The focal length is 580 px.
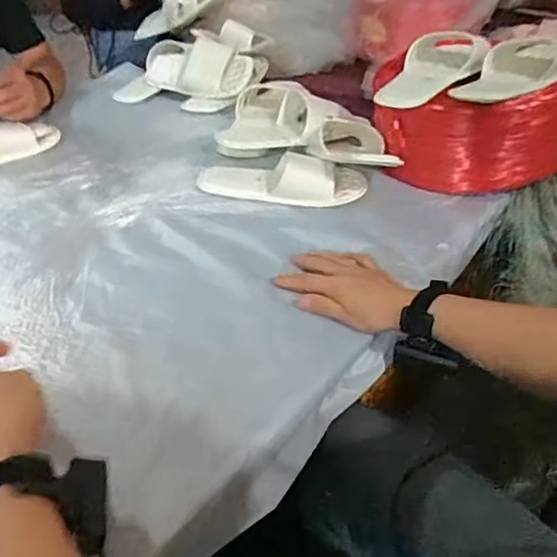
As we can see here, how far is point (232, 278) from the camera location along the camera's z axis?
71.3 cm

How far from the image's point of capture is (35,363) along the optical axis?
0.604 meters

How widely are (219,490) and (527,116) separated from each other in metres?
0.593

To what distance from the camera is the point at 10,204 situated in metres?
0.845

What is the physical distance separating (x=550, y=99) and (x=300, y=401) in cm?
51.3

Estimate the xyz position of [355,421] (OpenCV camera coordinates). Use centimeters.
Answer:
(9.3, 17.5, 69.3)

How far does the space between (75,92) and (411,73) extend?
2.475 ft

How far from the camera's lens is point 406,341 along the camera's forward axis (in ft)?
1.996

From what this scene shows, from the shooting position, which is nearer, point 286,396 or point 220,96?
point 286,396

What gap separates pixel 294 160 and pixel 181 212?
0.590 ft

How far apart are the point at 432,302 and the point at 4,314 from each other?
1.544 feet

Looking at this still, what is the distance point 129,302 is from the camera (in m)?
0.677

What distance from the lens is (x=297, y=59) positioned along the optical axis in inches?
49.14

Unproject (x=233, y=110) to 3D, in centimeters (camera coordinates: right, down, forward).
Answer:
(-8.6, -31.6, 111.0)

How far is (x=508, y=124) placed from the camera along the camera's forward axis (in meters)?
0.757

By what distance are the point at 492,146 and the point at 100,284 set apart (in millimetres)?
538

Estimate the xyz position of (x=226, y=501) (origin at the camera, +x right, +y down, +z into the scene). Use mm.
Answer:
(-47, 201, 506)

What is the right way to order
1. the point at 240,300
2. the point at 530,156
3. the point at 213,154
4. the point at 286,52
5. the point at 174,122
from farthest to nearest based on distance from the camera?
the point at 286,52 > the point at 174,122 > the point at 213,154 > the point at 530,156 > the point at 240,300

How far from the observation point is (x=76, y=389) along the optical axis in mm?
572

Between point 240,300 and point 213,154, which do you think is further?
point 213,154

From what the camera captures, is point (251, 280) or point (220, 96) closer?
point (251, 280)

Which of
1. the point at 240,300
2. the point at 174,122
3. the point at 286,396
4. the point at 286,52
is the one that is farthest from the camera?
the point at 286,52

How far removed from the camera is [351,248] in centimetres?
74.0
